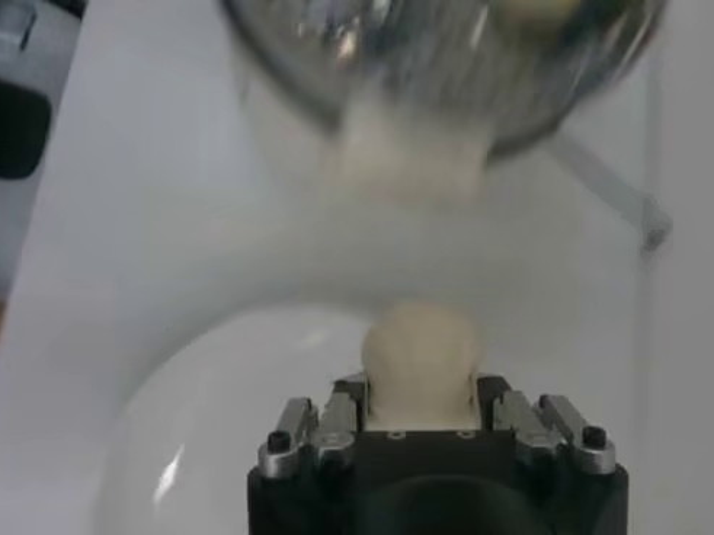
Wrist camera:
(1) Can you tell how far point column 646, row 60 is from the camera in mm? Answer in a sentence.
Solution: It's about 507 millimeters away.
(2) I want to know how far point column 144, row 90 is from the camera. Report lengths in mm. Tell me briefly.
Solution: 424 millimeters.
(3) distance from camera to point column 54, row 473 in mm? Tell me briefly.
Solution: About 374 millimeters.
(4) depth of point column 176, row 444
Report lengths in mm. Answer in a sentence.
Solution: Its depth is about 386 millimeters.
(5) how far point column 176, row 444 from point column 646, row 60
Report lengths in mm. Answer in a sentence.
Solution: I get 605 millimeters.
